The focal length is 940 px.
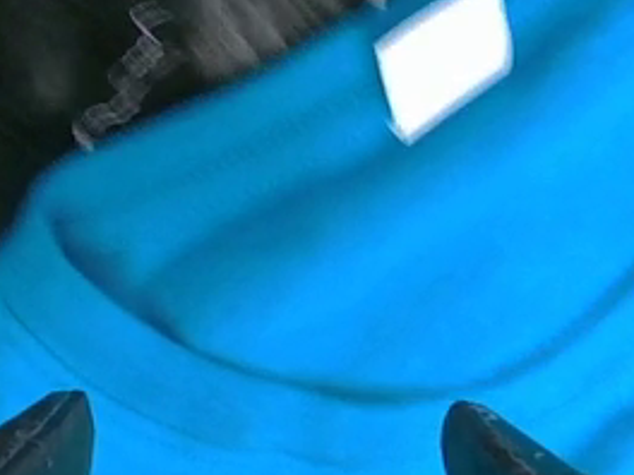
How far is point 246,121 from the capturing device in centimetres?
18.1

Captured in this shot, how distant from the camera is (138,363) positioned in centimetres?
18.9

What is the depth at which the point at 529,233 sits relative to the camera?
215mm

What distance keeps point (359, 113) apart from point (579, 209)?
6.2 cm

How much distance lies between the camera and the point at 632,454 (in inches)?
9.77

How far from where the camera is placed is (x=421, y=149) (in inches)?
7.72

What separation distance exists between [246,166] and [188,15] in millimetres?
31

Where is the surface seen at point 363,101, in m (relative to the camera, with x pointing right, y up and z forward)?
(0.009, 0.026, 0.187)

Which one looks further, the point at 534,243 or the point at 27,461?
the point at 534,243

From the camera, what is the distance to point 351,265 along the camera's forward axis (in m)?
0.201

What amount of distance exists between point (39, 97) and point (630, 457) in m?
0.176

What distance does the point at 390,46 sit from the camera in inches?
7.17

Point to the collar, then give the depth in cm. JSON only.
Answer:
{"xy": [349, 368], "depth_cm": 21.0}

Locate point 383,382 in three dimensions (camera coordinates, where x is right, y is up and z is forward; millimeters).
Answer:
(15, -34, 215)

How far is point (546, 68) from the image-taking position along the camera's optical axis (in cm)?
20.0

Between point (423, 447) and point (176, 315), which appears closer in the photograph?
point (176, 315)

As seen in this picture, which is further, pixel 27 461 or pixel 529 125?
pixel 529 125

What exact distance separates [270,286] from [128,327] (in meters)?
0.031

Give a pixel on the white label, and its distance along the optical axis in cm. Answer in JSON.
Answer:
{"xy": [443, 56], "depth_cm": 18.7}
